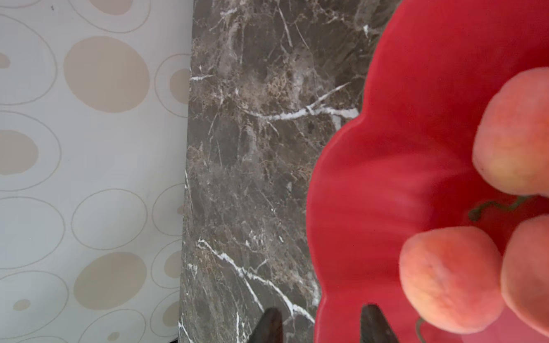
Along the depth axis, the spot at pixel [243, 121] lies beyond the red flower-shaped fruit bowl at [419, 45] by 0.22 m.
From the viewpoint of this photo, the spot at pixel [179, 337] is 0.58 m away.
Checking the spot at pixel [178, 74] against the spot at pixel [358, 294], the one with less depth is the spot at pixel [358, 294].
The distance separating the red flower-shaped fruit bowl at [419, 45] and the spot at pixel [358, 294] is roughly 0.11 m.
